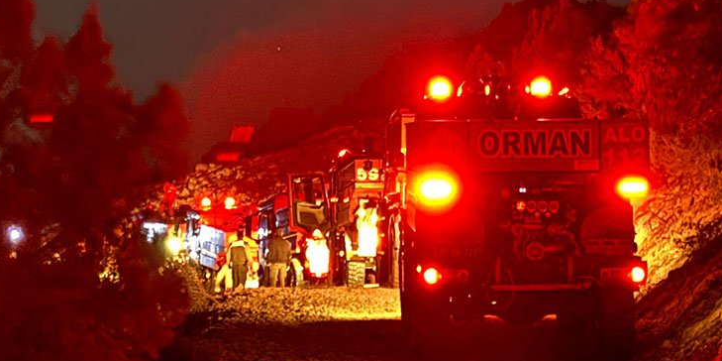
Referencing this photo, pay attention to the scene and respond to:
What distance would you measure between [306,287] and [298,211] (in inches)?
112

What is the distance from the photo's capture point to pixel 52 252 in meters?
9.31

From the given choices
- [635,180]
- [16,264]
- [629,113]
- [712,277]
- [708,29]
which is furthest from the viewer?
[629,113]

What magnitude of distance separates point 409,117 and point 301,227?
14728 millimetres

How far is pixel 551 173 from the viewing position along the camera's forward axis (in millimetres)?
13960

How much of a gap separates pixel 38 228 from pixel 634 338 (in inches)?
301

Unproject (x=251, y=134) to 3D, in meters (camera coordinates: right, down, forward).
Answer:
(-7.02, -2.94, 77.37)

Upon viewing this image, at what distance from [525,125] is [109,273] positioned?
5639 millimetres

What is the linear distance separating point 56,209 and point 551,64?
92.5 ft

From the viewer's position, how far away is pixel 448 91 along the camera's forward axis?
16450 mm

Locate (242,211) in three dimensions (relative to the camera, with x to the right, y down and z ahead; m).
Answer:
(-4.30, 1.13, 43.79)

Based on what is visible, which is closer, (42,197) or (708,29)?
(42,197)

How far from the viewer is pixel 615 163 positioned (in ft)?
45.6

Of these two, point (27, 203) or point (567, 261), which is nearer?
point (27, 203)

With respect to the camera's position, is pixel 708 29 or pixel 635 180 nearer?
pixel 635 180

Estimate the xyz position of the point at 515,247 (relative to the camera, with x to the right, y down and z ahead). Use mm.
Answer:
(1777, 770, 14051)

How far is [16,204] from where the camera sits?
29.2 feet

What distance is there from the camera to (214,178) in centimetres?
6883

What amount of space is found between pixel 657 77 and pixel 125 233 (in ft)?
53.5

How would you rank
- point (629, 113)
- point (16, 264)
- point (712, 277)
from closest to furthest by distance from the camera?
point (16, 264)
point (712, 277)
point (629, 113)

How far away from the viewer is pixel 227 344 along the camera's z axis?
15.4m

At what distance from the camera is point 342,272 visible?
1138 inches

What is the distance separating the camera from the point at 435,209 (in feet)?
45.3
